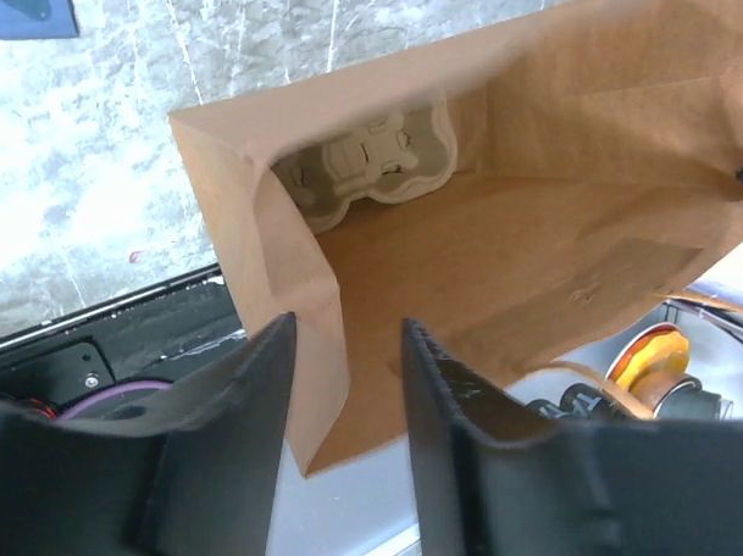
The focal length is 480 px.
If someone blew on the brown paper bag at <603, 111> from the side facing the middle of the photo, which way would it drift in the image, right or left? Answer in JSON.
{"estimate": "right"}
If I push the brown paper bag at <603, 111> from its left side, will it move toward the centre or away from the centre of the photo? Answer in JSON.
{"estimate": "away from the centre"}
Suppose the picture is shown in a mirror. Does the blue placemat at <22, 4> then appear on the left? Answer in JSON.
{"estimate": "no"}
